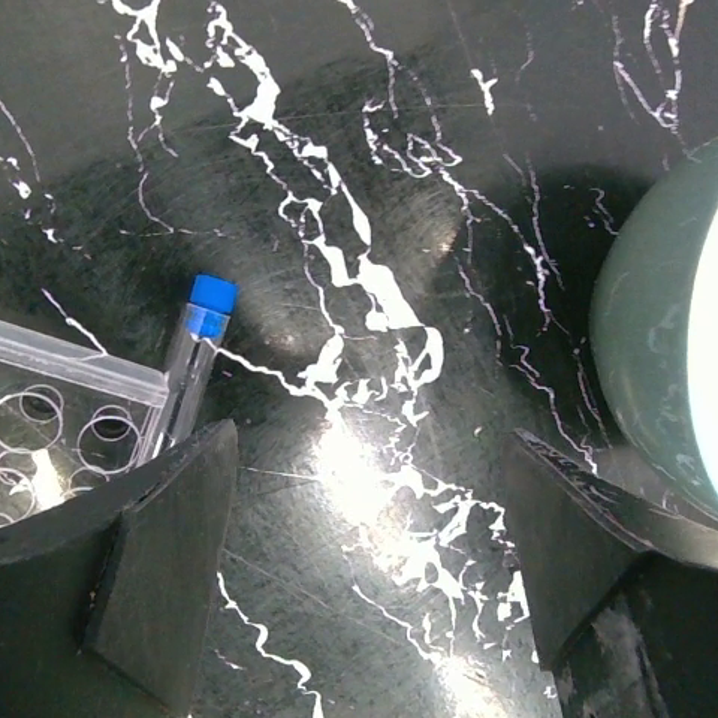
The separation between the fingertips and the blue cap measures 6.7 cm.
